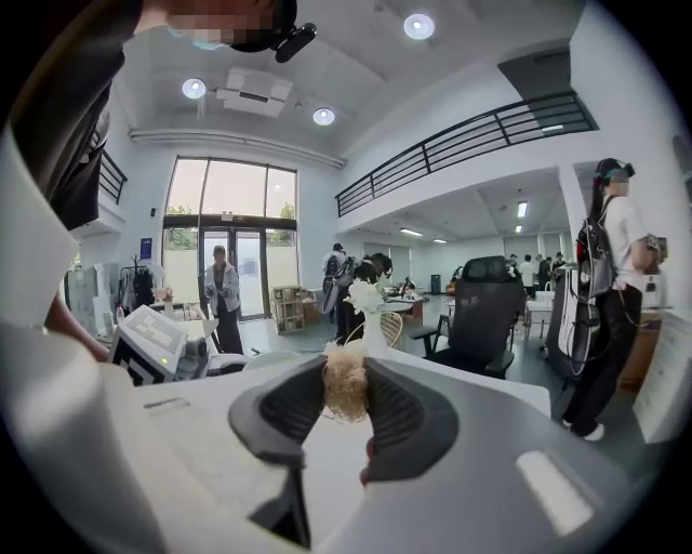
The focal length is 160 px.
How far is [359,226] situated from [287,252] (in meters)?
2.08

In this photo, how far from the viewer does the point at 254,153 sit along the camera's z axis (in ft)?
11.26

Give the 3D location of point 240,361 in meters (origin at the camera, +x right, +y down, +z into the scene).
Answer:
(-0.145, 0.115, 0.182)

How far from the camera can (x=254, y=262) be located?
3802 millimetres

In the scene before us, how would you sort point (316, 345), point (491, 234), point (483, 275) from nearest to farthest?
point (483, 275)
point (316, 345)
point (491, 234)

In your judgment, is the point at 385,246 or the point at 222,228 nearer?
the point at 222,228

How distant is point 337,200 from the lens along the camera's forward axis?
15.816ft

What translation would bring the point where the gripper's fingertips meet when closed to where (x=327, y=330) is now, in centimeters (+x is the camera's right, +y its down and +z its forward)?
(-41.1, 101.1, 301.7)

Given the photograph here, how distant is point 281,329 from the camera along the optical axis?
291.7 cm

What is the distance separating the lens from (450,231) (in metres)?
4.83

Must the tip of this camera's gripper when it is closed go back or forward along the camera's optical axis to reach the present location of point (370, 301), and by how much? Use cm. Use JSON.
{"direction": "forward", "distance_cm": 37.5}

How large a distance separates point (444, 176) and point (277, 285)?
4.38m

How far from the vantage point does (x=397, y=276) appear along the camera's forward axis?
20.586 feet

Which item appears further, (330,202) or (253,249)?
(330,202)

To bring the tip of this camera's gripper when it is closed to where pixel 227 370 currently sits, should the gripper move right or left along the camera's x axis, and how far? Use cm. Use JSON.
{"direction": "left", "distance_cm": 14.5}

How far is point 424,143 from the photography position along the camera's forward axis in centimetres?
250.9

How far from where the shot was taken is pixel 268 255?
13.118ft

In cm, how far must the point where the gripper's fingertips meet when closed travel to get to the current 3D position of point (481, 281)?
127.6

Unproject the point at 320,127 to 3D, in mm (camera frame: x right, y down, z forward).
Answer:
(-814, -4413, 3770)

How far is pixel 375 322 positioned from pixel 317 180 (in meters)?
5.10

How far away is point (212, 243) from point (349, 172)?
13.760ft

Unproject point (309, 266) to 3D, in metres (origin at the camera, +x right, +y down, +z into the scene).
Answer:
(-1.053, -0.277, 4.389)

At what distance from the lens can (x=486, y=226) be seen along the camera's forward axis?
13.259 ft

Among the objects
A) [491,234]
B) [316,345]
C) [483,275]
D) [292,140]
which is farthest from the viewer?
[491,234]

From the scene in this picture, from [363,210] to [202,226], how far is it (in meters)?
3.96

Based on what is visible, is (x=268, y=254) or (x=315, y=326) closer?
(x=315, y=326)

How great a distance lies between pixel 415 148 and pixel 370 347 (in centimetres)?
380.0
